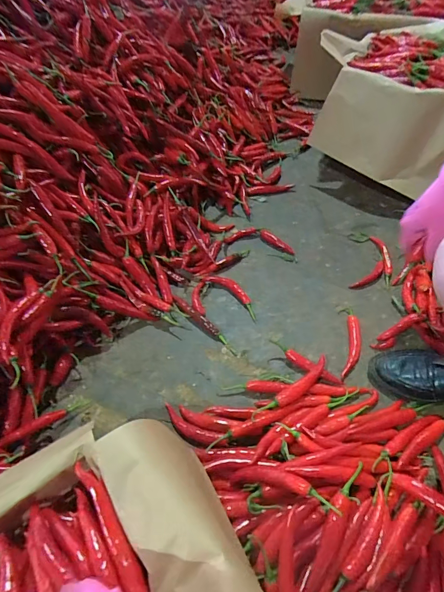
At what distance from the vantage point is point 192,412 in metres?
0.588

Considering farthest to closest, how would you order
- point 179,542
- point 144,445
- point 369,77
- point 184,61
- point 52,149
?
point 184,61
point 369,77
point 52,149
point 144,445
point 179,542

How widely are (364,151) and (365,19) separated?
56.1cm

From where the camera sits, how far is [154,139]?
33.53 inches

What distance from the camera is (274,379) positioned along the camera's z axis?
623mm

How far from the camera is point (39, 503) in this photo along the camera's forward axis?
354mm

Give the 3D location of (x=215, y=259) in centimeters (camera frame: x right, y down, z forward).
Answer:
(-1.4, -7.9, 78.7)

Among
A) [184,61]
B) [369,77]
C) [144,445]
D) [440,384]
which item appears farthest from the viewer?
[184,61]

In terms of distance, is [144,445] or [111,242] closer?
[144,445]

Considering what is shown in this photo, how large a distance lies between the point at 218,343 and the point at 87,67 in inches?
26.65

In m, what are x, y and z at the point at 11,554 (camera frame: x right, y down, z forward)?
(-0.190, 0.233, 0.330)

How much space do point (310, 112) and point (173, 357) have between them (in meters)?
0.959

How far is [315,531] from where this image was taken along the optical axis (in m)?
0.456

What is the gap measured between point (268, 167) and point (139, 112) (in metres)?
0.362

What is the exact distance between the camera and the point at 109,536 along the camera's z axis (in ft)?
1.026

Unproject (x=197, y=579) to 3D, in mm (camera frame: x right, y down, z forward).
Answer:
(-19, 222, 288)

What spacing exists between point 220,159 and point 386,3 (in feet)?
2.674

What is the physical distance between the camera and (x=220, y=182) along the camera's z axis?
0.885m

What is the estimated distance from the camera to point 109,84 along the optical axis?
799 mm

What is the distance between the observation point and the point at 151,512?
1.027 ft

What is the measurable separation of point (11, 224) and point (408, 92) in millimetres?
842

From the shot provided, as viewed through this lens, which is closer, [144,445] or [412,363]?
[144,445]

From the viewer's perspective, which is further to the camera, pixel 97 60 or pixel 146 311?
pixel 97 60
